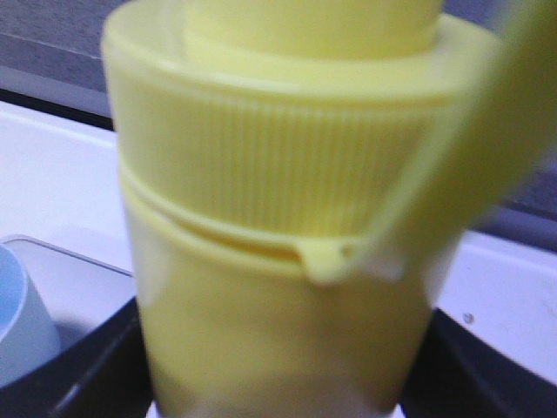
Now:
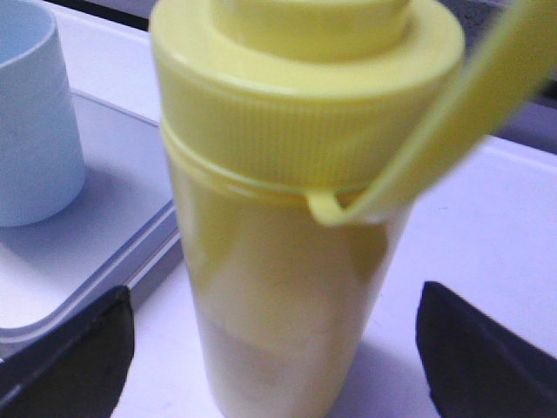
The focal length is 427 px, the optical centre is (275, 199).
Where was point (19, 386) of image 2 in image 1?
on the gripper
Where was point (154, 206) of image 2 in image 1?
hidden
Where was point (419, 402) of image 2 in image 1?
out of view
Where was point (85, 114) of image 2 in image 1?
[41, 263]
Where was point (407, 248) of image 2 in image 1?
hidden
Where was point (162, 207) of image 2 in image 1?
hidden
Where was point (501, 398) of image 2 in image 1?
on the gripper
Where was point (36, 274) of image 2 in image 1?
out of view
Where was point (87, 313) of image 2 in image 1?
on the gripper
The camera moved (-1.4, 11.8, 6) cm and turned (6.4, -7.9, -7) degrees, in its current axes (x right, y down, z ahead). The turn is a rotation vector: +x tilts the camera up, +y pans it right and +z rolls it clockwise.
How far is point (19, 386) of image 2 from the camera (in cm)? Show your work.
Match in image 1: it moves with the camera, so can't triangulate
Estimated depth ≈ 6.9 cm
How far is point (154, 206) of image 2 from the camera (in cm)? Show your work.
Match in image 1: hidden, so can't triangulate
Estimated depth ≈ 22.1 cm
